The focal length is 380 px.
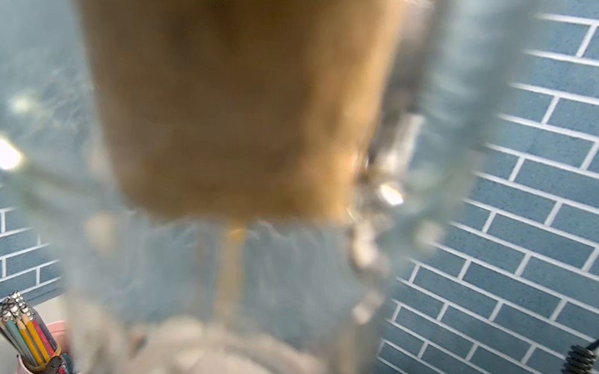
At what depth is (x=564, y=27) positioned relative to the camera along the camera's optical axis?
595mm

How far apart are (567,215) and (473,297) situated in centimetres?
17.2

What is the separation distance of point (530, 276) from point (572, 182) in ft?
0.465

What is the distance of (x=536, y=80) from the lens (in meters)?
0.615

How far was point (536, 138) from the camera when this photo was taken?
62.7 cm

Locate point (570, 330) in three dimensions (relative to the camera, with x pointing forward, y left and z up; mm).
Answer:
(654, -389, -202)

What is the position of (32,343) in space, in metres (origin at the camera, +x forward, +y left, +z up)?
(0.353, 0.289, -0.161)

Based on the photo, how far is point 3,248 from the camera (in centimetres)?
53.2

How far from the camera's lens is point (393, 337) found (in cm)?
75.9

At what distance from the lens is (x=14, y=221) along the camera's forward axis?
1.769ft

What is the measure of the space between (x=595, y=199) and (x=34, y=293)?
2.955 ft

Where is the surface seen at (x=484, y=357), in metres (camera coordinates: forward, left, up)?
(0.705, -0.300, -0.271)

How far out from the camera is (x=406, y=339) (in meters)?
0.750

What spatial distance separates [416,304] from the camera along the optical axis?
2.401 feet

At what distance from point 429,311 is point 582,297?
0.202 metres

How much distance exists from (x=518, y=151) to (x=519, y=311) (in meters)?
0.235

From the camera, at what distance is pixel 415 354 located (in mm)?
750
